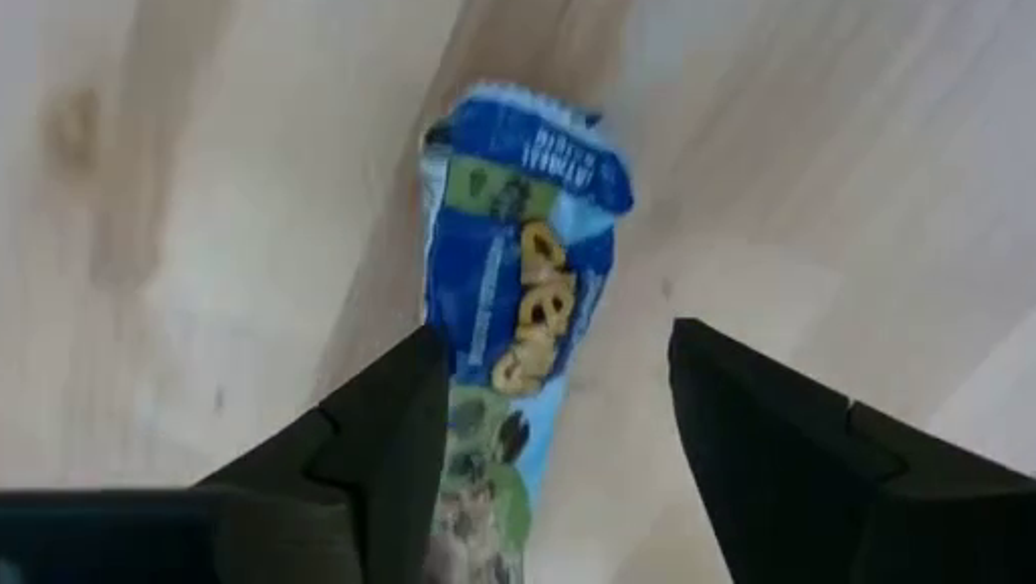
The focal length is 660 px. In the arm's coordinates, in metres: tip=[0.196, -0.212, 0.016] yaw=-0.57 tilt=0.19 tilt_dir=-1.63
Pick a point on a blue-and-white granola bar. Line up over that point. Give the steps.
Blue-and-white granola bar: pixel (526, 271)
Where the gripper would land: (554, 341)
Offset right in the picture ~ -0.005 m
Offset up in the picture ~ 0.013 m
Picture right, in the arm's axes = (cos(yaw), sin(yaw)) = (cos(-0.57), sin(-0.57)) = (0.842, -0.540)
Picture up, in the arm's axes = (-sin(yaw), cos(yaw)) = (0.540, 0.842)
Move = offset right * picture right + offset up * picture up = -0.005 * (0.842, -0.540) + 0.013 * (0.540, 0.842) = (0.003, 0.014) m
Target = tip + move = (0.196, -0.212) + (0.003, 0.014) = (0.199, -0.198) m
Distance to move = sqrt(0.003**2 + 0.014**2) = 0.014 m
Lined up before the move (within 0.02 m)? 0.014 < 0.02, so yes
